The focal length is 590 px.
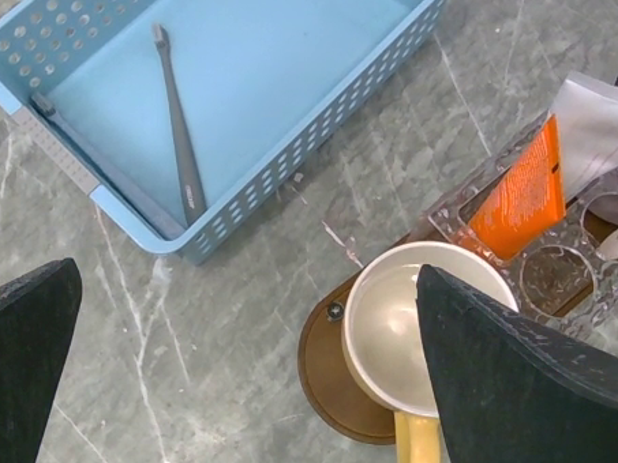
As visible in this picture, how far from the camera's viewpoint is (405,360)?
296mm

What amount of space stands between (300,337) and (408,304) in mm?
90

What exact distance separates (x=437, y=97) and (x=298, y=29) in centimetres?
12.4

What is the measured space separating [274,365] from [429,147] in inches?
7.66

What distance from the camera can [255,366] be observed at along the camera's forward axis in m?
0.398

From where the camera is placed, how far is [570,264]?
0.311m

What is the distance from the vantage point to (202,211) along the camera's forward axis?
42.1 cm

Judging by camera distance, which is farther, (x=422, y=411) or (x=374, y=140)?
(x=374, y=140)

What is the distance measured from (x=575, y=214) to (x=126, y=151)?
30.9 centimetres

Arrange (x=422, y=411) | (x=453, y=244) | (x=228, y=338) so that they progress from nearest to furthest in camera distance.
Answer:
(x=422, y=411) < (x=453, y=244) < (x=228, y=338)

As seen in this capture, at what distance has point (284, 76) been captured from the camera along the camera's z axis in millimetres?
458

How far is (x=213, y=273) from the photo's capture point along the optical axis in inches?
16.38

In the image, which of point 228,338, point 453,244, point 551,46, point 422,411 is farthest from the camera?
point 551,46

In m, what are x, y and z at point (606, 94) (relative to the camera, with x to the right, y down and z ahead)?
(0.123, -0.057, 0.249)

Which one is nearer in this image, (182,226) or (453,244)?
(453,244)

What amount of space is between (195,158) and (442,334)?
1.109 ft

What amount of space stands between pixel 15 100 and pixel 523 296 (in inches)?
12.71

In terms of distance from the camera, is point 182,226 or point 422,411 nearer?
point 422,411

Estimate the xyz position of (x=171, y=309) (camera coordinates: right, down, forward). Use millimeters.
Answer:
(-97, 55, 409)

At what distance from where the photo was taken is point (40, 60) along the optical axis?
42.5 centimetres

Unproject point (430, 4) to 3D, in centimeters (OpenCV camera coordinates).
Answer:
(7.9, -14.9, 38.5)

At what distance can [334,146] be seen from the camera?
444 millimetres

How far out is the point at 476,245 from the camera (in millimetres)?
309
